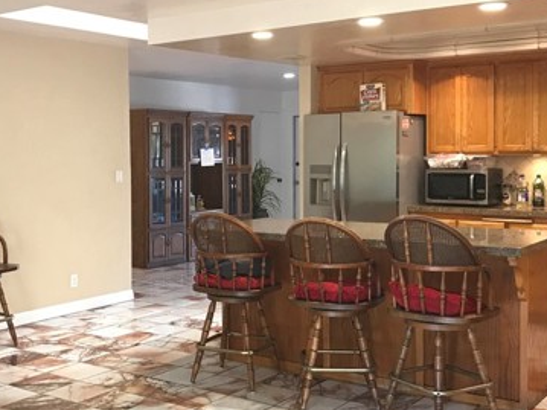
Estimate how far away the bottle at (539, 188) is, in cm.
666.1
